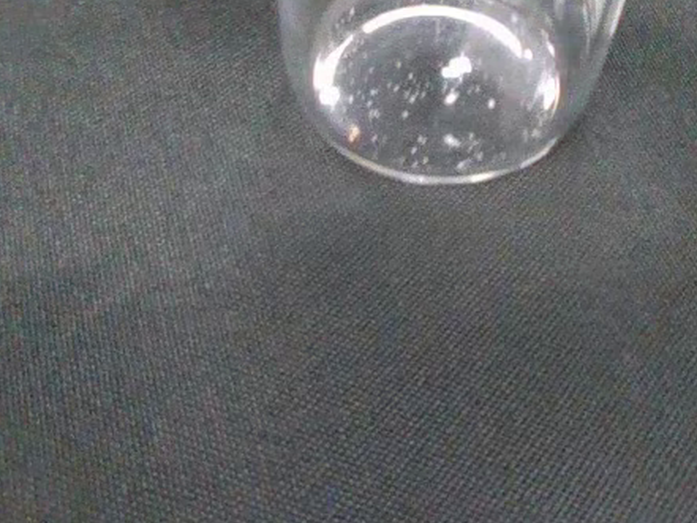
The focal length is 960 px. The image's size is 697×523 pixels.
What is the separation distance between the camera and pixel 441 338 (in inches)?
5.06

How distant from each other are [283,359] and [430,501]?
26 mm

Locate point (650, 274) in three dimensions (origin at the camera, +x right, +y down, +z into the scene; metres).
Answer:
(0.043, 0.002, 0.136)

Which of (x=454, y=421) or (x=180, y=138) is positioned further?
(x=180, y=138)

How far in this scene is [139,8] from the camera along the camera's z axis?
0.16m

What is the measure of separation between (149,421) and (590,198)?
0.07 metres

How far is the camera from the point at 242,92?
15.3 centimetres

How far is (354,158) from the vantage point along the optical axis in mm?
149

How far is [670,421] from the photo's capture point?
12.3cm

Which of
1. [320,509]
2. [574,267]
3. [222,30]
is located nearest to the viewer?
[320,509]

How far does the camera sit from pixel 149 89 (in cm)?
15.3

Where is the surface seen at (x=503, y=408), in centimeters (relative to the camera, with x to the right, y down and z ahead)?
(2.0, 1.9, 12.3)

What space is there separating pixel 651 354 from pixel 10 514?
8.2 cm

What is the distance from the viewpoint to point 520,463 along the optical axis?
0.12 meters

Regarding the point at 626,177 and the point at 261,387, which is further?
the point at 626,177

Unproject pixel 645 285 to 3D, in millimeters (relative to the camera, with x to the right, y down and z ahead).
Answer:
(42, 3, 135)

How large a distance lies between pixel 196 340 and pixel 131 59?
5.4 centimetres

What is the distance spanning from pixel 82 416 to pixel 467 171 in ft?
0.22

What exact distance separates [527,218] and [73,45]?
7.8 centimetres

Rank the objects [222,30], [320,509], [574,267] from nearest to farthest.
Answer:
[320,509] < [574,267] < [222,30]

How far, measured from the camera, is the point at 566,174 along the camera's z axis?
0.480 ft

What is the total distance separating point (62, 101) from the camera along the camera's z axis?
15.0 centimetres

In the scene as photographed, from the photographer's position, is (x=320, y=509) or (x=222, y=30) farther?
(x=222, y=30)
